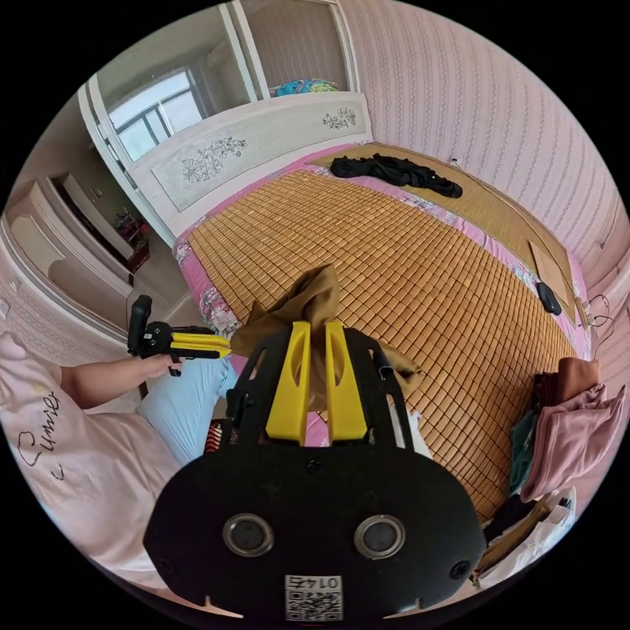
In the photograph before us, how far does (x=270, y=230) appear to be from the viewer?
2.181ft

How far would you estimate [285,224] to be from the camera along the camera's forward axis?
0.67 meters

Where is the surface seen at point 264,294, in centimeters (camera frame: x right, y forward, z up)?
(-15.0, 52.4, 7.8)

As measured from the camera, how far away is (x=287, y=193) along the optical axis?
0.80m

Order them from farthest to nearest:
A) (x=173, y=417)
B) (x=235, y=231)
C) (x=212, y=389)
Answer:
(x=235, y=231)
(x=212, y=389)
(x=173, y=417)

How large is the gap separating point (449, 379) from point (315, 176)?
1121 mm

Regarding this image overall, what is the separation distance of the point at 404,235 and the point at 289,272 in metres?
0.42

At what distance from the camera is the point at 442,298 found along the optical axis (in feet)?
1.46

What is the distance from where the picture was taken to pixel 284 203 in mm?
750

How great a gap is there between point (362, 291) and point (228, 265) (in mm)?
476

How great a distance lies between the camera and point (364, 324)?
1.465 ft

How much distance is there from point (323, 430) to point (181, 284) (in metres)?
1.67

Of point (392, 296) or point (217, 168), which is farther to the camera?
point (217, 168)

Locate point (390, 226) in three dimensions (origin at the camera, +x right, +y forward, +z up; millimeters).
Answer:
(276, 589, 344)

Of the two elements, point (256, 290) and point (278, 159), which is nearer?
point (256, 290)

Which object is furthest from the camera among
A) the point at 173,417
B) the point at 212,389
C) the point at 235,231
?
the point at 235,231

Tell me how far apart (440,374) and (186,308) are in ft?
5.22

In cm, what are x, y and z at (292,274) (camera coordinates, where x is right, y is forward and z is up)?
(-6.9, 53.9, 13.8)

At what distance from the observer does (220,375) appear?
0.49 metres

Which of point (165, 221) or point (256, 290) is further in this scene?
point (165, 221)

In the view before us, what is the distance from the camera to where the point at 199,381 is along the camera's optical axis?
42.1 cm

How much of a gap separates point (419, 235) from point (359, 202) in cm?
29.9

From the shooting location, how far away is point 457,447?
28.2 cm
